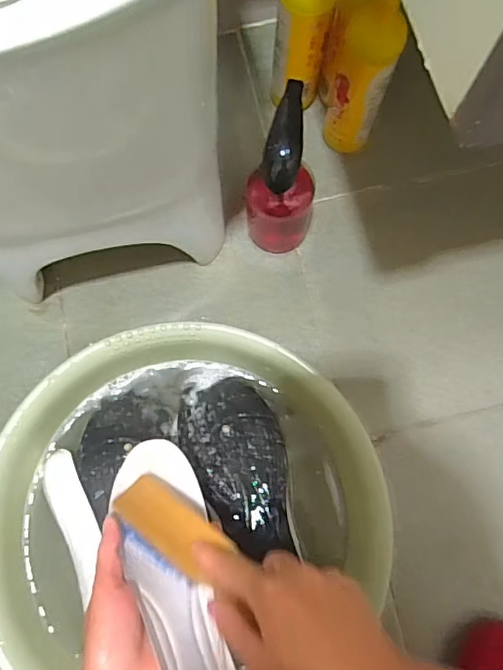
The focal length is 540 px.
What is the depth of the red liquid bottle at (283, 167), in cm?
59.0
